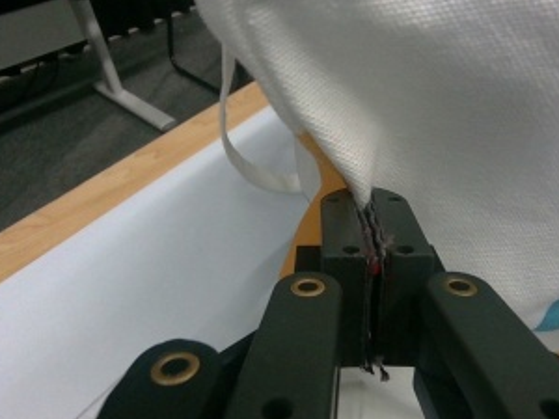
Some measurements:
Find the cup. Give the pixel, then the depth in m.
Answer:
This photo doesn't show any cup.
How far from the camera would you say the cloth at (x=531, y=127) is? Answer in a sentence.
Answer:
From where the picture was taken, the cloth at (x=531, y=127) is about 0.101 metres away.
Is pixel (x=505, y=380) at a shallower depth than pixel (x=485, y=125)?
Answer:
yes
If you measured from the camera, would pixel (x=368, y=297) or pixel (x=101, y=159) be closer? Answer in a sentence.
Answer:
Out of pixel (x=368, y=297) and pixel (x=101, y=159), closest to the camera is pixel (x=368, y=297).
